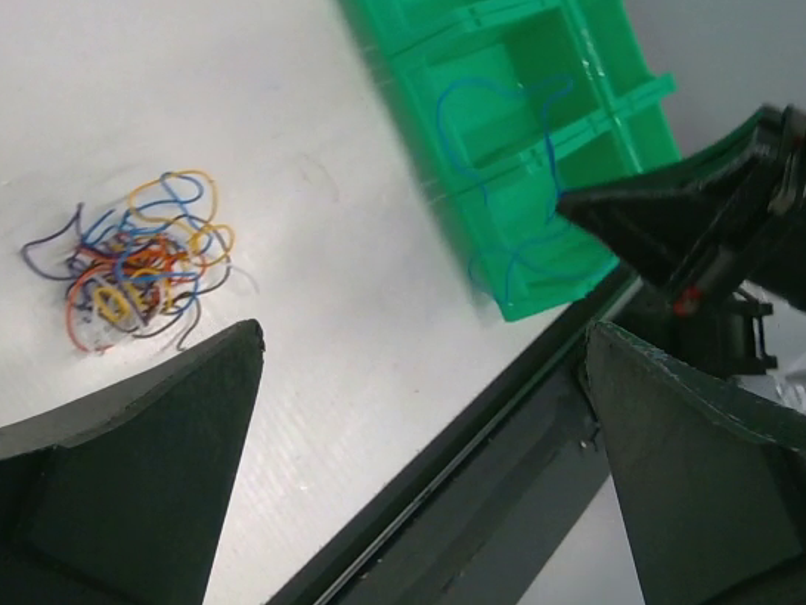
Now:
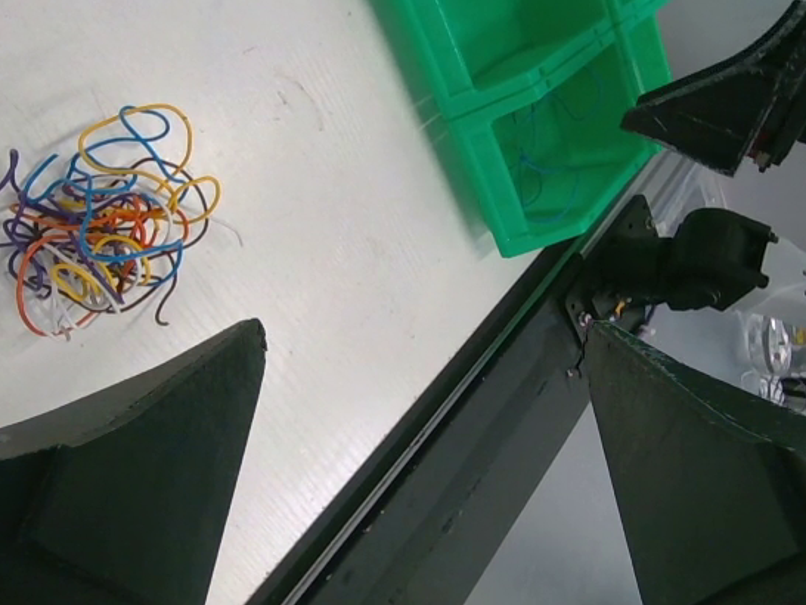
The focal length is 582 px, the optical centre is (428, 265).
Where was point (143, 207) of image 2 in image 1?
[172, 250]
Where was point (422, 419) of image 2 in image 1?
[425, 473]
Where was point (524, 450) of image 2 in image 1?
[534, 519]
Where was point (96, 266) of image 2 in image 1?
[130, 293]
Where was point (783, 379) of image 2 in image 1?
out of view
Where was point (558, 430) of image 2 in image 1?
[572, 502]
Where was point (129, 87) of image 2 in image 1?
[175, 162]
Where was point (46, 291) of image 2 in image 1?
[89, 313]
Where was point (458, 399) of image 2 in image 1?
[463, 457]
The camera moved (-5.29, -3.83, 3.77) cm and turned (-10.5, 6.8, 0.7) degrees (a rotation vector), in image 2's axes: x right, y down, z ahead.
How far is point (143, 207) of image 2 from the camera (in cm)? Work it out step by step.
In image 1: (172, 250)
Lens distortion: small
With the camera's turn undone = (172, 250) rotated by (10.5, -6.8, -0.7) degrees = (77, 141)
Shift in x = 77 - 143 = -66 px
Pixels from centre = 77 - 428 = -351 px
Depth = (focal length * move right - pixels from centre * move ahead) / shift = (582 * (-5.29) - (-351) * 3.77) / (-66) = (-3078.78 - (-1323.27)) / (-66) = -1755.51 / (-66) = 26.6 cm
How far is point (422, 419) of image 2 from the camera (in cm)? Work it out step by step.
In image 1: (425, 473)
Lens distortion: small
With the camera's turn undone = (425, 473) rotated by (10.5, -6.8, -0.7) degrees = (359, 360)
Shift in x = 359 - 422 = -63 px
Pixels from centre = 359 - 428 = -69 px
Depth = (focal length * move right - pixels from centre * move ahead) / shift = (582 * (-5.29) - (-69) * 3.77) / (-63) = (-3078.78 - (-260.13)) / (-63) = -2818.65 / (-63) = 44.7 cm
